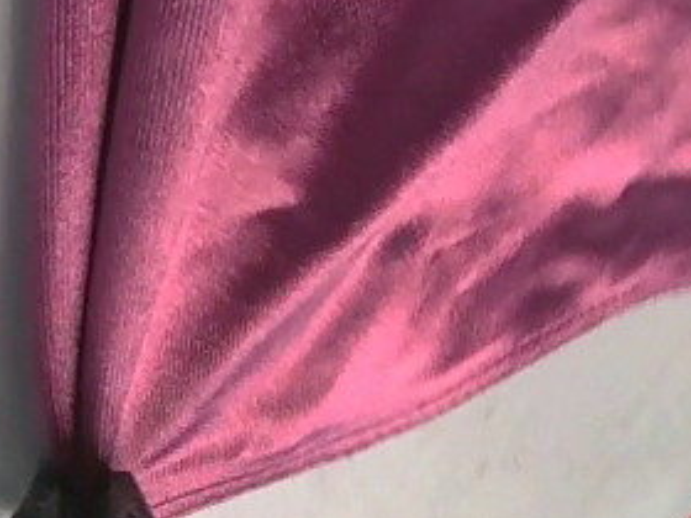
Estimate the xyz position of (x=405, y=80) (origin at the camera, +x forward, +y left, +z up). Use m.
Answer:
(0.143, -0.007, 0.023)

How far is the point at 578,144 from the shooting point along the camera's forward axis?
0.19m

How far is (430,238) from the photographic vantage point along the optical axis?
0.17 metres

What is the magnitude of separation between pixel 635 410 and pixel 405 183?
0.20m

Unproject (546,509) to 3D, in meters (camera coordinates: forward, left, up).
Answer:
(0.329, -0.057, -0.075)

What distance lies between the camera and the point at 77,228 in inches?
4.48

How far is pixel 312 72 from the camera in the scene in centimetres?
13.2

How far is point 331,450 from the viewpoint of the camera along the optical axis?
190 mm

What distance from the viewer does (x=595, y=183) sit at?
0.20 metres

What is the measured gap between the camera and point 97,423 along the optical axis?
133 millimetres

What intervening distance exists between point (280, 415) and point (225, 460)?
0.038 feet

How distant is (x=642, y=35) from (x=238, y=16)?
8.8 centimetres

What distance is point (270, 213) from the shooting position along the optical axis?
0.460 ft

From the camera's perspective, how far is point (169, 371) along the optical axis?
0.14m

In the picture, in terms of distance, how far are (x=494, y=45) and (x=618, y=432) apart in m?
0.20

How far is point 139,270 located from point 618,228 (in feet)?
0.40

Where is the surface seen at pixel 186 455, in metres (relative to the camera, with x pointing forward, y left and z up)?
(0.155, 0.024, -0.029)
